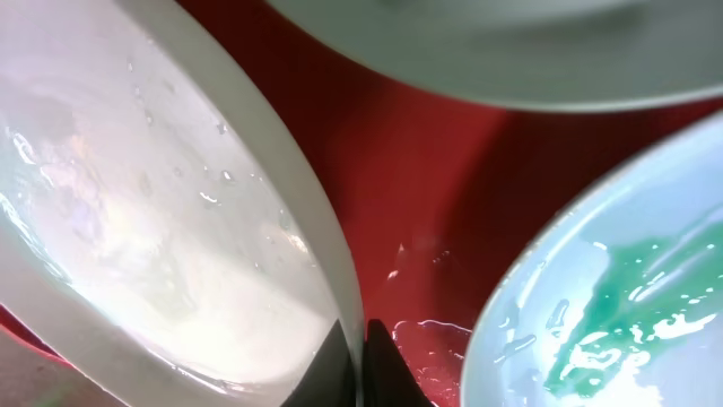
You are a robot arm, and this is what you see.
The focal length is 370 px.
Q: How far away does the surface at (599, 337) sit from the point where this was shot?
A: roughly 106 mm
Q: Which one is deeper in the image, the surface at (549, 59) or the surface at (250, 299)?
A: the surface at (250, 299)
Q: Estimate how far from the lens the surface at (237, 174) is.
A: roughly 100 mm
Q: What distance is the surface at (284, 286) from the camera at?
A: roughly 112 mm
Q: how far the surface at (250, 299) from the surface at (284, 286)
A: roughly 16 mm
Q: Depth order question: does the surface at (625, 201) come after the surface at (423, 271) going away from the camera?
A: no
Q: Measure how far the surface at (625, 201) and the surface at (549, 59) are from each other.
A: roughly 40 mm
